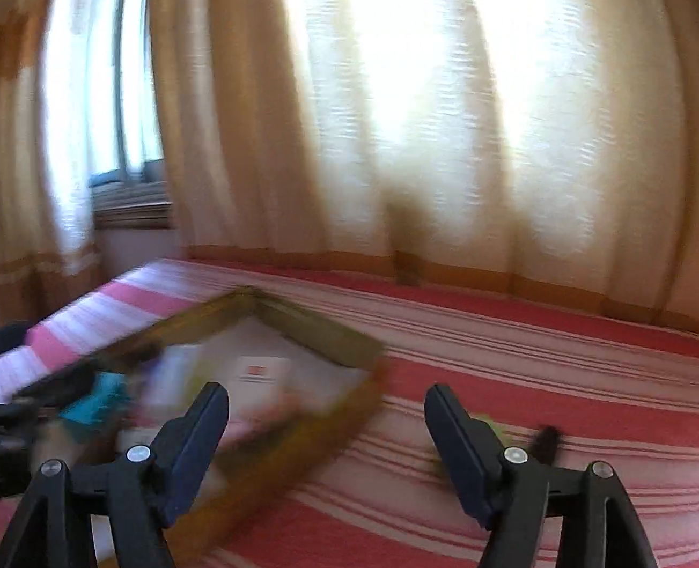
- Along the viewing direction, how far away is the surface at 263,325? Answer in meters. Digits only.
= 0.350
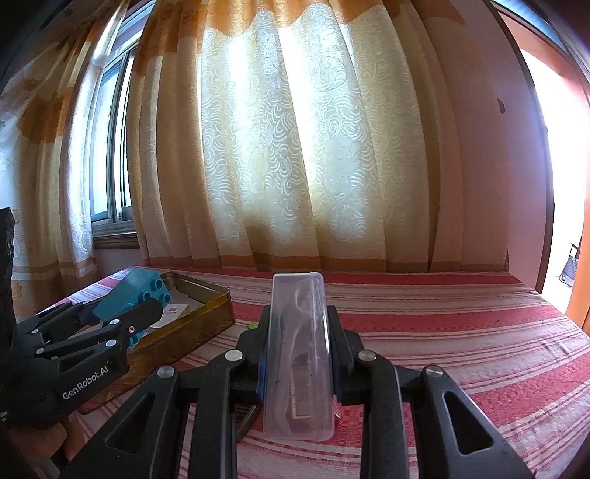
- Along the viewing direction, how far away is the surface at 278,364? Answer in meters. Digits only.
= 0.081
